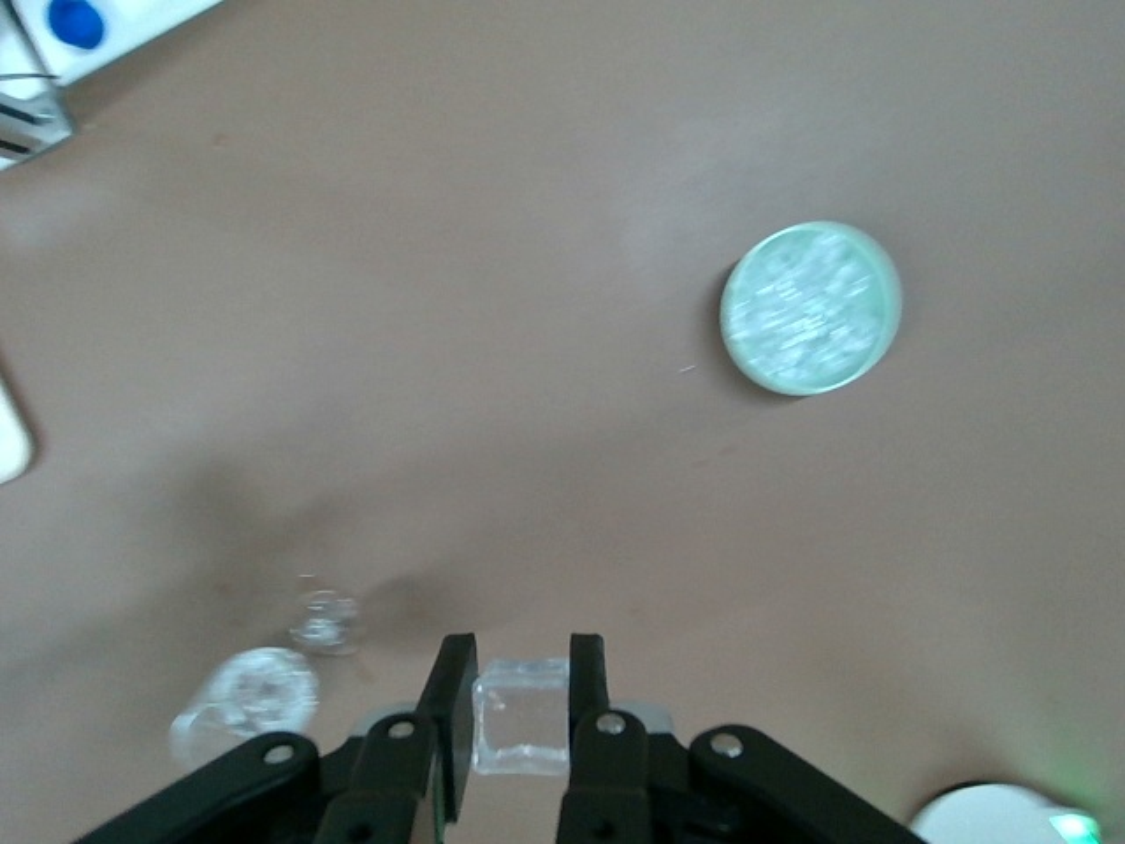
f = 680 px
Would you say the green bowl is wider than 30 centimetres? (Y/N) N.
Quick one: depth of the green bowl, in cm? 56.9 centimetres.
